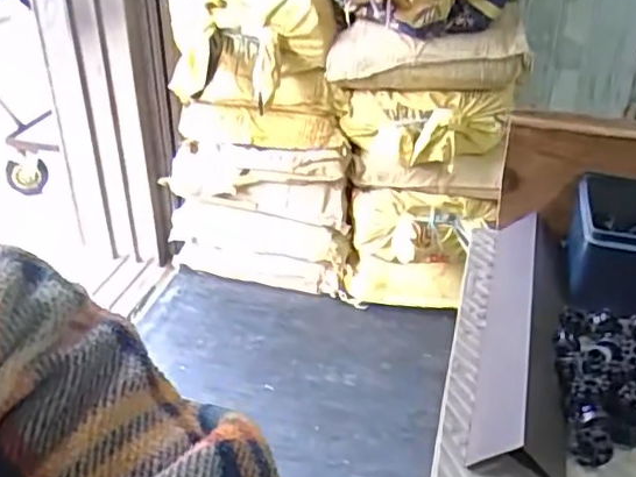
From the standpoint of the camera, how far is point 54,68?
80.23 inches

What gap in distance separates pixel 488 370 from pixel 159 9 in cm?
162.0

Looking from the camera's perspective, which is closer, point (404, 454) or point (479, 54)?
point (404, 454)

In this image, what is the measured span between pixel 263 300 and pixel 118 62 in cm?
74.8

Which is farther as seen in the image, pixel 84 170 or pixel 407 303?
pixel 84 170

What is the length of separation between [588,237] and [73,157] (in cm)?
215.0

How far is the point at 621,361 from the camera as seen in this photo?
15.53 inches

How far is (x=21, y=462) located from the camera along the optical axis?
258 millimetres

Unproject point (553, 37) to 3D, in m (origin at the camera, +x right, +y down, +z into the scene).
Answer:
(0.670, -0.569, 1.972)

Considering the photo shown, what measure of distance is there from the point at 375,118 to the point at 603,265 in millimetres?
1309

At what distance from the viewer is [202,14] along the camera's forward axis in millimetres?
1758

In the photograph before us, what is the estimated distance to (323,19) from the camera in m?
1.813

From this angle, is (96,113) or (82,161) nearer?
(96,113)

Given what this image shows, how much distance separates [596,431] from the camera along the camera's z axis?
0.349 m

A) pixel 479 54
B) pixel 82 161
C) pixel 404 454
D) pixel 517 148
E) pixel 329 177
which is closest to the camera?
pixel 517 148

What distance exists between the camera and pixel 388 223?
72.82 inches

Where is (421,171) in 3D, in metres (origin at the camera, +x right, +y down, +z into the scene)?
(0.259, -0.167, 1.738)

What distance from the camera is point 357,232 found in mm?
1917

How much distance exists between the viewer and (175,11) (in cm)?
178.4

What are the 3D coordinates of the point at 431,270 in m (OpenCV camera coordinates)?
(0.306, 0.087, 1.853)

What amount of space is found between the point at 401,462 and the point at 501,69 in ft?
2.978

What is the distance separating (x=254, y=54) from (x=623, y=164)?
4.304 ft

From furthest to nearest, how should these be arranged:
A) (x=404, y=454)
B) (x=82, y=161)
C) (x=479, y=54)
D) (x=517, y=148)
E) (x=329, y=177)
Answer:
(x=82, y=161) > (x=329, y=177) > (x=479, y=54) > (x=404, y=454) > (x=517, y=148)
